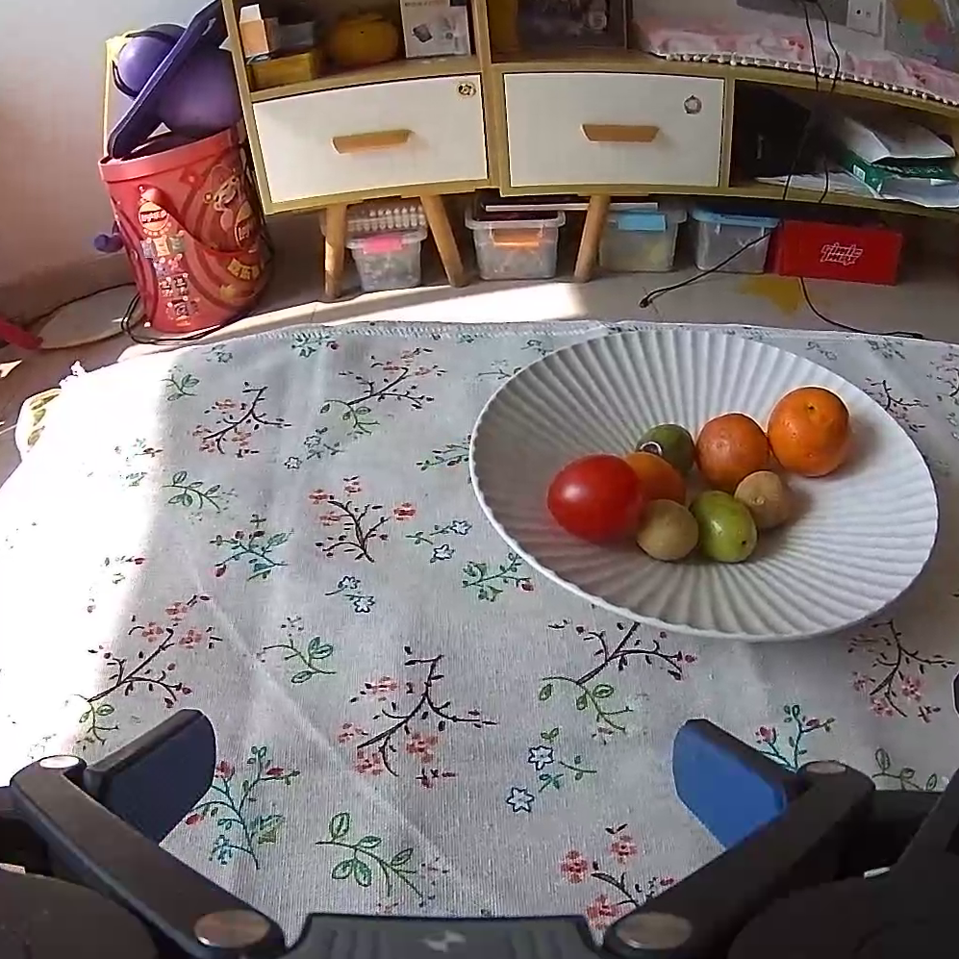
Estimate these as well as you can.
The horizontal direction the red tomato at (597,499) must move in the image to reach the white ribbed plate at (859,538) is right.
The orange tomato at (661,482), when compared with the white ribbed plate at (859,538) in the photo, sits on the left.
